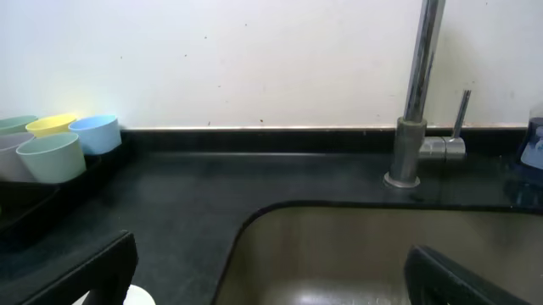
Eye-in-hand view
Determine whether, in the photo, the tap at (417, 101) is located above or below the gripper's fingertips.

In the photo, the tap at (417, 101) is above the gripper's fingertips.

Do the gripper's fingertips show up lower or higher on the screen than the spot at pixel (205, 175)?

The gripper's fingertips are lower in the picture.

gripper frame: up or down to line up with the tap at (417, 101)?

The gripper should go down.

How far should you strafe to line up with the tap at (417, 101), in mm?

Around 181 mm right.

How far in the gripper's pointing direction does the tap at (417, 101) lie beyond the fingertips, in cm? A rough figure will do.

Around 27 cm to go.

